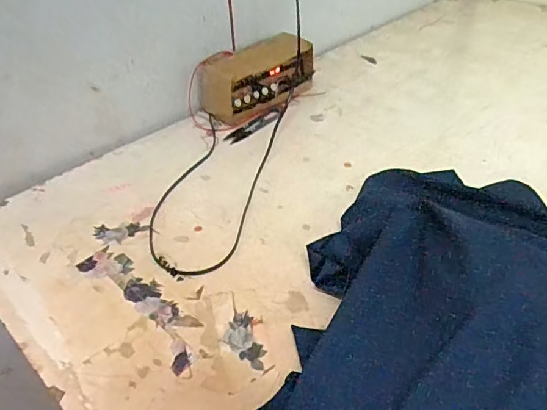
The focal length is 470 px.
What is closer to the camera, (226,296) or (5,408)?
(226,296)

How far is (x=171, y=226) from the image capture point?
0.56m

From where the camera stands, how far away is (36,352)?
440 millimetres

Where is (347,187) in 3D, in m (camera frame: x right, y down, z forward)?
(0.094, -0.023, 0.598)

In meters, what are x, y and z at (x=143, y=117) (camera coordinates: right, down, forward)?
(-0.188, -0.127, 0.697)

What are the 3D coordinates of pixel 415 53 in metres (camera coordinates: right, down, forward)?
(0.266, -0.283, 0.872)

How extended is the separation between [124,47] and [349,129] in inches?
12.85

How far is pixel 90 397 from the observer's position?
0.41 m

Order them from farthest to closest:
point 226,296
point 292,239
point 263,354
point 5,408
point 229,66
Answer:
point 5,408 > point 229,66 > point 292,239 > point 226,296 > point 263,354

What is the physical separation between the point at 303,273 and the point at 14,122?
392 mm

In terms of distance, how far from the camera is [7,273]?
51.0 cm

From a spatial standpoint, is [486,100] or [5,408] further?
[5,408]

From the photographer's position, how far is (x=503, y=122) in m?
0.69

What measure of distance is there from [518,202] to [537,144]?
197mm

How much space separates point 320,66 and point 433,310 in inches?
22.45

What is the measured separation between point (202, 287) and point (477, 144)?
43.0 cm

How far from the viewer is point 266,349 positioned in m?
0.43

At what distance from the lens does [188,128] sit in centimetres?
70.4

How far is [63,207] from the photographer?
23.12 inches

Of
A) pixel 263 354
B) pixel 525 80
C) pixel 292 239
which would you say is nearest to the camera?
pixel 263 354

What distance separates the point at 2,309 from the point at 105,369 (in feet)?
0.44

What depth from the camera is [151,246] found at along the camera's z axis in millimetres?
530

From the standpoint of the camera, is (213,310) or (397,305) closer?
(397,305)
